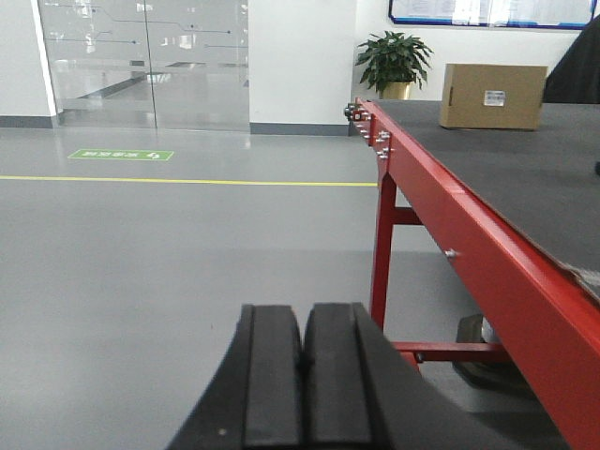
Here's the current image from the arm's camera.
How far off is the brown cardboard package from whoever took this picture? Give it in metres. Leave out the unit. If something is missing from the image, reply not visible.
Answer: 1.14
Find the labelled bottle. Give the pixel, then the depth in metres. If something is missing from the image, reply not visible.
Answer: not visible
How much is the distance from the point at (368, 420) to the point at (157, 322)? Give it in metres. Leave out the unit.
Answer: 1.65
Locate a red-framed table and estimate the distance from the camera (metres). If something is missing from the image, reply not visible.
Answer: (441, 201), 0.74 m
